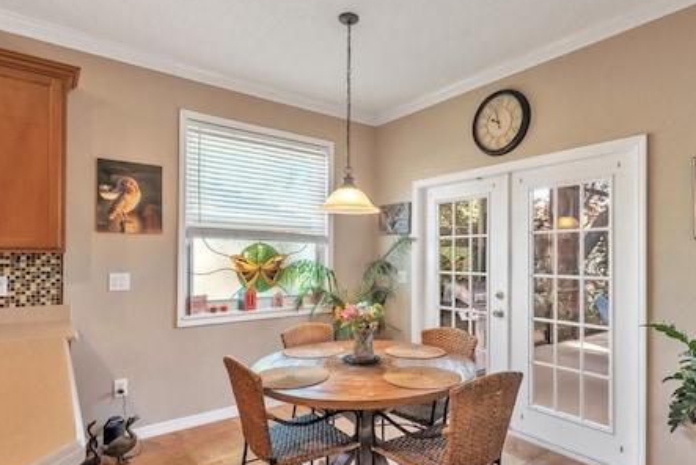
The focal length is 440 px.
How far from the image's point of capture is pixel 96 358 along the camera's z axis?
2920 mm

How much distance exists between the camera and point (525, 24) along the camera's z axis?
8.62ft

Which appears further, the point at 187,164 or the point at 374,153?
the point at 374,153

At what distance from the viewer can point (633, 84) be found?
247cm

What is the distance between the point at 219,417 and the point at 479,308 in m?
2.18

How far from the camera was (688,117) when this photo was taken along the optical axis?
222 centimetres

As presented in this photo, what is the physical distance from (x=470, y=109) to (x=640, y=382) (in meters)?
2.20

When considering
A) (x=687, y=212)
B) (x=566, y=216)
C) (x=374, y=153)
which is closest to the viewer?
(x=687, y=212)

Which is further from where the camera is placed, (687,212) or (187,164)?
(187,164)

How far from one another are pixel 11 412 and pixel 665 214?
2.83m

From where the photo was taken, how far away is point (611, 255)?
252cm

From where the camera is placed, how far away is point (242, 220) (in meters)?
3.60

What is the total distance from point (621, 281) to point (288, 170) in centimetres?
264

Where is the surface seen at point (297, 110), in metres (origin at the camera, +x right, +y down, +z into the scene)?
(-0.42, -1.03, 3.89)

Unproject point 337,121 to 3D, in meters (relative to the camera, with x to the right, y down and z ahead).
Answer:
(-0.09, -1.00, 4.11)

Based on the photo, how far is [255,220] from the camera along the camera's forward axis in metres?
3.66

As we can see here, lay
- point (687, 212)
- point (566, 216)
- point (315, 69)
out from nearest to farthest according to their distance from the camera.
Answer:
point (687, 212) → point (566, 216) → point (315, 69)

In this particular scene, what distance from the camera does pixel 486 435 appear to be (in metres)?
1.66

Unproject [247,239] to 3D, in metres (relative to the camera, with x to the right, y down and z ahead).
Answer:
(-0.80, 0.07, 3.61)

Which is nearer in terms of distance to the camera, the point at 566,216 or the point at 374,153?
the point at 566,216

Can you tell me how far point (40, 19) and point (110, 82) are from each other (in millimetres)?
455

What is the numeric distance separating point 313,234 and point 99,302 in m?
1.69

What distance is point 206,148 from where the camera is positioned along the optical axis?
346cm
